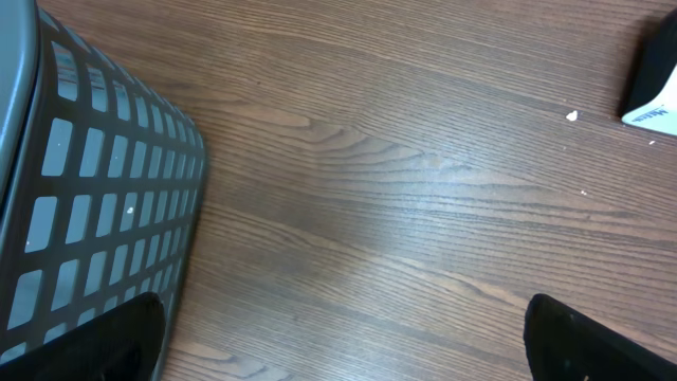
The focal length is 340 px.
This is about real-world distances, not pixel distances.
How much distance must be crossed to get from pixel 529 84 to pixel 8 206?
0.440 metres

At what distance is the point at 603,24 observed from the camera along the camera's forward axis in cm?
37.3

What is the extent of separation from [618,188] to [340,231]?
310 mm

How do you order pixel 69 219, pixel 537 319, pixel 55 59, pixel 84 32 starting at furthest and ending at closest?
pixel 84 32
pixel 69 219
pixel 55 59
pixel 537 319

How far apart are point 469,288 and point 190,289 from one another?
318 mm

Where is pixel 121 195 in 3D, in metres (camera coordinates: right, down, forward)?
(-0.150, 0.002, 0.233)

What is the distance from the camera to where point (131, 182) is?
24.2 centimetres

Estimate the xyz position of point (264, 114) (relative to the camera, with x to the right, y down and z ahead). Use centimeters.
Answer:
(-8.6, -8.8, 39.2)

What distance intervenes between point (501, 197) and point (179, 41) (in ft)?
1.341

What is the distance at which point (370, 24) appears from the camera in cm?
38.6

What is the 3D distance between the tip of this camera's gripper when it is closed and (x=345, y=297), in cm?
30.6

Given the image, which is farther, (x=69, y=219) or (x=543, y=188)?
(x=543, y=188)

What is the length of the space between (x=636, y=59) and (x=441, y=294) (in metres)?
0.334

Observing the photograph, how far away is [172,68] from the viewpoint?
1.301 feet

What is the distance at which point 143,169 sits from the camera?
254 millimetres

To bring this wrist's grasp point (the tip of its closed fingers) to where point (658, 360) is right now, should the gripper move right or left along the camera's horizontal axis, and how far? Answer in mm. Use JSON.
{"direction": "right", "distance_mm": 58}

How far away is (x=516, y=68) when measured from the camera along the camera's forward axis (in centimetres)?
37.8

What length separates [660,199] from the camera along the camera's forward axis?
0.372 m

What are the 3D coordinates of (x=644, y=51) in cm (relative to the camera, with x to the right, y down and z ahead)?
(32.7, -15.1, 36.5)

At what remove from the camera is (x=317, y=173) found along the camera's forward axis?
0.389 metres

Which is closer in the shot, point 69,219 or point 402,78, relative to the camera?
point 69,219

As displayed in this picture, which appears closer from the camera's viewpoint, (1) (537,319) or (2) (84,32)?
(1) (537,319)

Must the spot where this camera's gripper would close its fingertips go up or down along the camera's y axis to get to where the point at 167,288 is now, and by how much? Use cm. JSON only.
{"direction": "down", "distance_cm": 6.2}

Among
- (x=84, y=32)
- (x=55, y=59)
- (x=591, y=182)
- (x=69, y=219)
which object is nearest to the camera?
(x=55, y=59)

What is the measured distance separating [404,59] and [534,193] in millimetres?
207

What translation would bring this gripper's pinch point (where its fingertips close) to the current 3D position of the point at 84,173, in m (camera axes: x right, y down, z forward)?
(-0.144, -0.044, 0.098)

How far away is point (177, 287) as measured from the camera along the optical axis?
372mm
